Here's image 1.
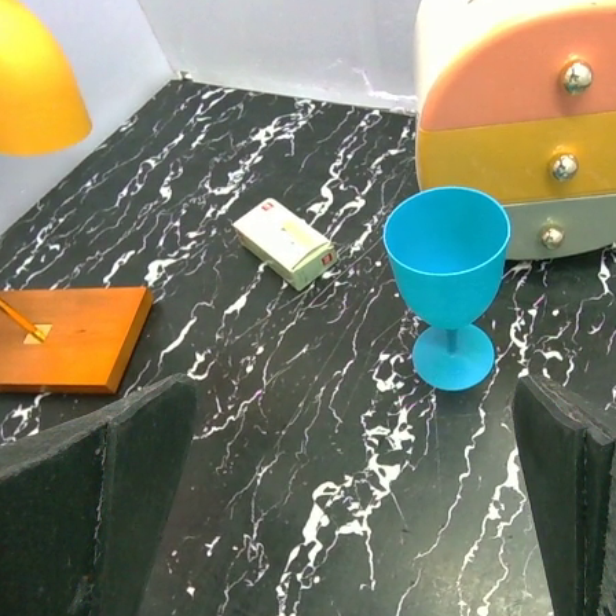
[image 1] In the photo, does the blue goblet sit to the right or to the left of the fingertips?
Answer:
right
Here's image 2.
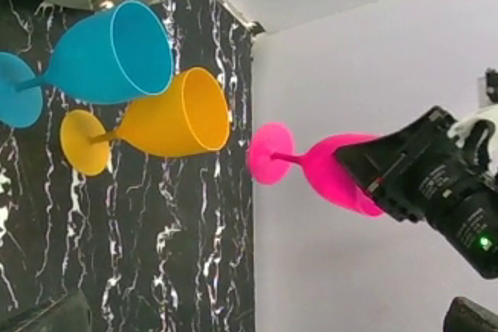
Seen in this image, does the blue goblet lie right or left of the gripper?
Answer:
left
